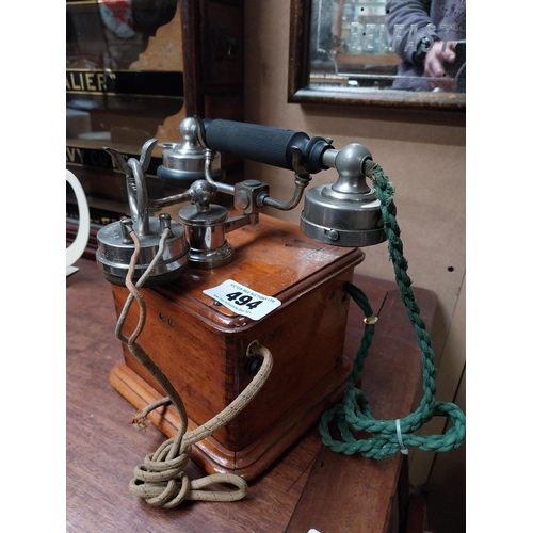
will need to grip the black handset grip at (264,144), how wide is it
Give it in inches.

1.2 inches

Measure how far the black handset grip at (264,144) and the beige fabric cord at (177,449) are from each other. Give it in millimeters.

247 millimeters

